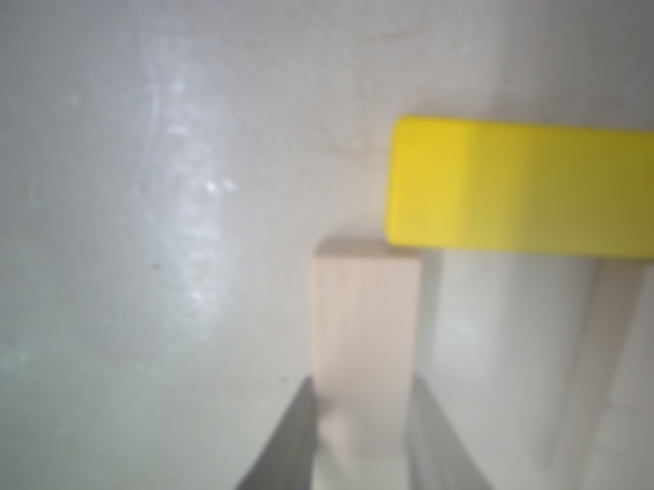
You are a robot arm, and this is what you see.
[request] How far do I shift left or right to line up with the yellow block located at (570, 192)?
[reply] The arm's lateral step to align the jaws with the yellow block located at (570, 192) is 5.2 cm to the right.
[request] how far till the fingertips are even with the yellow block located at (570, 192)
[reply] Along where the gripper points, the separation between its tips and the yellow block located at (570, 192) is 0.6 cm.
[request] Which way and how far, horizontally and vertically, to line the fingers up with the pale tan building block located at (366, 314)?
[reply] Centering the claw on the pale tan building block located at (366, 314) means moving it 0.0 cm to the right and 3.6 cm up.
